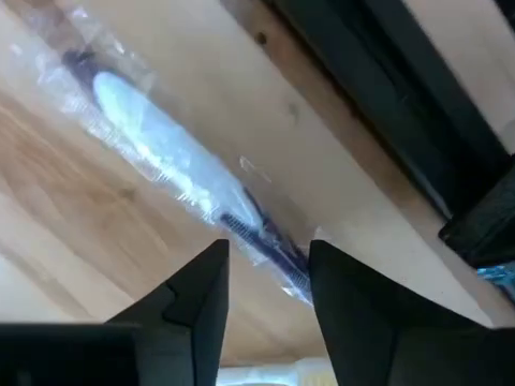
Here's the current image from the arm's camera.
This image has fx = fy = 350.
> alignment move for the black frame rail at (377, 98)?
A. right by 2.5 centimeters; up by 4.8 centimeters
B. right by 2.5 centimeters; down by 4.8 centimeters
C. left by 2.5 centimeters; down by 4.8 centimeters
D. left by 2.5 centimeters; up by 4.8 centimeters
A.
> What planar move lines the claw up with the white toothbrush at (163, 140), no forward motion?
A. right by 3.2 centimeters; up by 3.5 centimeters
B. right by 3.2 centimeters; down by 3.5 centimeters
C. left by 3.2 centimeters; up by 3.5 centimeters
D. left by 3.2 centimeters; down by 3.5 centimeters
C.
